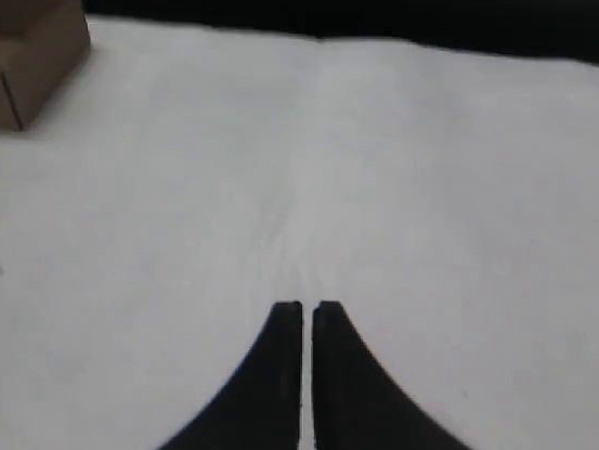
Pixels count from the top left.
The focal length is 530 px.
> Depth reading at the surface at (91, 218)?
285mm
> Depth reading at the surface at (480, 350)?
220mm
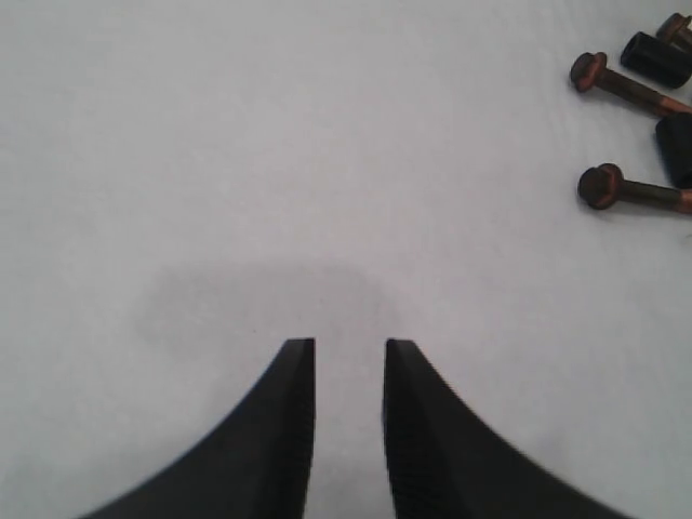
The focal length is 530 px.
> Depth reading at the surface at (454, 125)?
276mm
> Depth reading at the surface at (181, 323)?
191mm
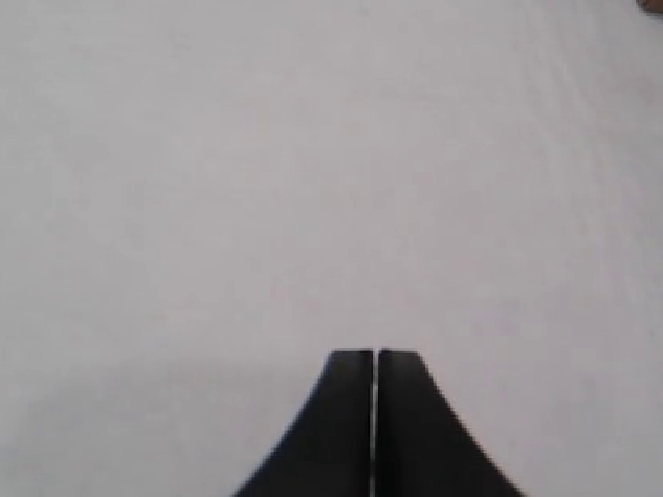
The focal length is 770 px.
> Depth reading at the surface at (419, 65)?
361mm
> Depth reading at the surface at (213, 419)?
228mm
